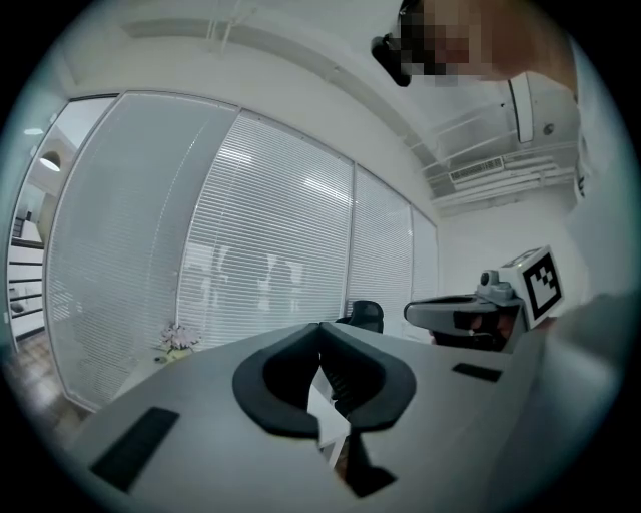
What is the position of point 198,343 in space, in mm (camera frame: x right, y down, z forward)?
(-588, 435, 546)

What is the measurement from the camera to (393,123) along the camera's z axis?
1806 millimetres

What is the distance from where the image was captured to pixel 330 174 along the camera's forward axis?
1182 millimetres

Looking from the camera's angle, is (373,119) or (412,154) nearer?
(373,119)

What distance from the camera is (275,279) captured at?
2.923 ft

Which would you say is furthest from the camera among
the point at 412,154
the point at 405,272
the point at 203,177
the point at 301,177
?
the point at 412,154

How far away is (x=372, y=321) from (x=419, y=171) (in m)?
2.80

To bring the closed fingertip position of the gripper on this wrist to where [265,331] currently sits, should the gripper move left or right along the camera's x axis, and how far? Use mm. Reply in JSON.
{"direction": "left", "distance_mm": 337}

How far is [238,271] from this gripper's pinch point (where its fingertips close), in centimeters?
81.8

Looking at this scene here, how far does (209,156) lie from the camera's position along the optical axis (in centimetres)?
70.6

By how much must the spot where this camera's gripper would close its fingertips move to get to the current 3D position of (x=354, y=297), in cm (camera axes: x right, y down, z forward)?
(26.5, 30.4, 107.8)

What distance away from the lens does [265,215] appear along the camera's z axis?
887 mm

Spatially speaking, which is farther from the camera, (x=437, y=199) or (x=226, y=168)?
(x=437, y=199)

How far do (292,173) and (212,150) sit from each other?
22.04 inches

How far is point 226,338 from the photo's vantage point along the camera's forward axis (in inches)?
27.48

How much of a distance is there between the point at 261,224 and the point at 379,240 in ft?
3.56

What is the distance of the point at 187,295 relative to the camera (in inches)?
24.45

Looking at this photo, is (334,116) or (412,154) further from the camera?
(412,154)

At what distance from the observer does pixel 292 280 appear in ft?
3.11

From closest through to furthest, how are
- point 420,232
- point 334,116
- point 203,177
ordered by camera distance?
point 203,177
point 334,116
point 420,232

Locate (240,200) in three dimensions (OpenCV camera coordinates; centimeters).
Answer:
(-47.4, -31.3, 81.1)

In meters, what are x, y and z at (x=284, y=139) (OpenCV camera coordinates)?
(-0.275, -0.878, 0.987)

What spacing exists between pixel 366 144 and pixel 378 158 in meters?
0.23

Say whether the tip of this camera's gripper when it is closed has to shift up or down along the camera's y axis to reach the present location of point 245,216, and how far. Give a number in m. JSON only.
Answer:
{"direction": "up", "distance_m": 0.269}

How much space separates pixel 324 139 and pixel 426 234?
6.834ft

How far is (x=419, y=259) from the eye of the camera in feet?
6.31

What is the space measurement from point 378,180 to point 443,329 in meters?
1.75
